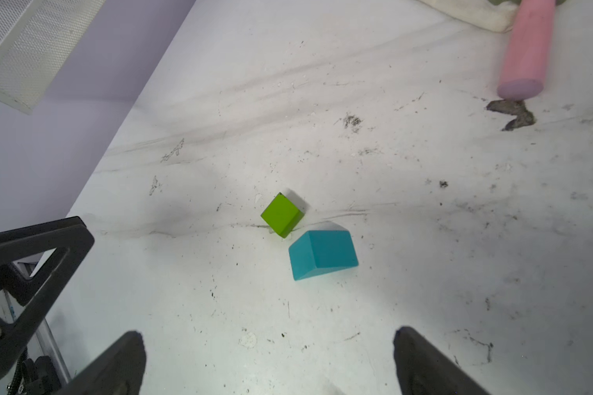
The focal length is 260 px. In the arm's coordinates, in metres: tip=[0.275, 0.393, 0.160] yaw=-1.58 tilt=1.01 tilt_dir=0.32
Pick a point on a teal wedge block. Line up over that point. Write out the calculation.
Teal wedge block: pixel (323, 254)
Going straight down, the gripper lands at: (345, 335)
Gap right in the picture ≈ -0.005 m
Gap up in the picture ≈ 0.055 m
Picture right, in the arm's axes = (cos(yaw), sin(yaw)) = (cos(-1.58), sin(-1.58)) = (-0.009, -1.000)
Picture up, in the arm's axes = (-sin(yaw), cos(yaw)) = (1.000, -0.009)
Move = gap right × picture right + gap up × picture up = -0.005 × (-0.009, -1.000) + 0.055 × (1.000, -0.009) = (0.055, 0.005) m
New position = tip + move = (0.275, 0.393) + (0.055, 0.005) = (0.330, 0.398) m
Distance to move = √(0.055² + 0.005²) = 0.055 m
Lined up already (within 0.02 m)? 0.055 ≥ 0.02, so no
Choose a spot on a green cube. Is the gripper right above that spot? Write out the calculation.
Green cube: pixel (282, 215)
Going straight down, the gripper lands at: (345, 335)
Gap right in the picture ≈ -0.042 m
Gap up in the picture ≈ 0.096 m
Picture right, in the arm's axes = (cos(yaw), sin(yaw)) = (cos(-1.58), sin(-1.58)) = (-0.009, -1.000)
Picture up, in the arm's axes = (-sin(yaw), cos(yaw)) = (1.000, -0.009)
Move = gap right × picture right + gap up × picture up = -0.042 × (-0.009, -1.000) + 0.096 × (1.000, -0.009) = (0.096, 0.041) m
New position = tip + move = (0.275, 0.393) + (0.096, 0.041) = (0.371, 0.434) m
Distance to move = √(0.096² + 0.041²) = 0.104 m
Lined up (within 0.02 m)? 0.104 ≥ 0.02, so no
